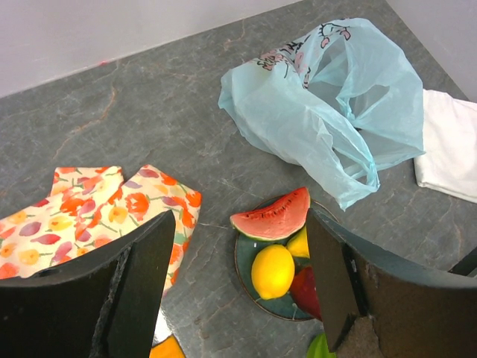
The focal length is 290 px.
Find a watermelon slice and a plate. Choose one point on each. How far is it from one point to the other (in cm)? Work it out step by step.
Watermelon slice: pixel (272, 223), depth: about 48.9 cm
Plate: pixel (282, 307), depth: about 47.7 cm
Difference in the image plane: about 13.8 cm
Depth difference = 48.9 - 47.7 = 1.2 cm
Straight-line distance = sqrt(difference in the image plane^2 + depth difference^2) = sqrt(13.8^2 + 1.2^2) = 13.9 cm
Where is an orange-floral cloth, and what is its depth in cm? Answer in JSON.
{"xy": [90, 209], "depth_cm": 46.7}
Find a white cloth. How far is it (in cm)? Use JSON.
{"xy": [446, 169], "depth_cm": 63.0}
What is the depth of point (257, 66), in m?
0.549
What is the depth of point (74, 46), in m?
0.529
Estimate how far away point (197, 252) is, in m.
0.503
